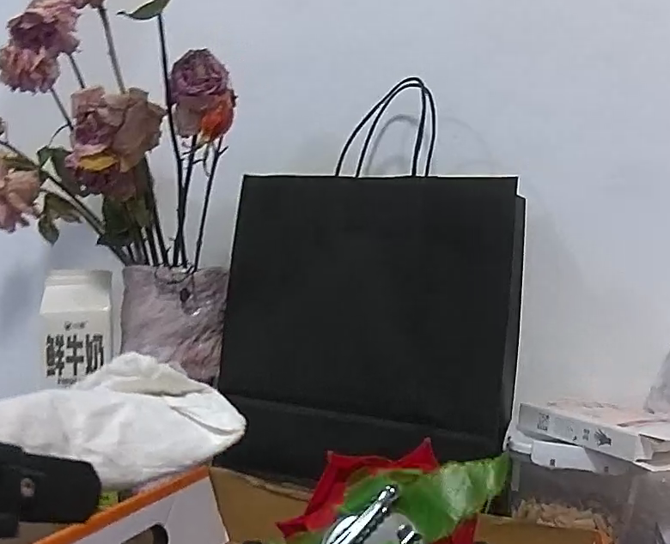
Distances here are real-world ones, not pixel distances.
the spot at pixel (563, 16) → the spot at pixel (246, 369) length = 45.9 cm
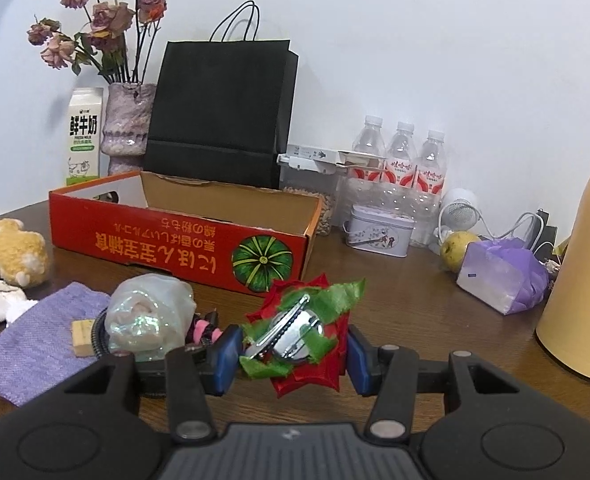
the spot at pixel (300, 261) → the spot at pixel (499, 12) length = 69.6 cm
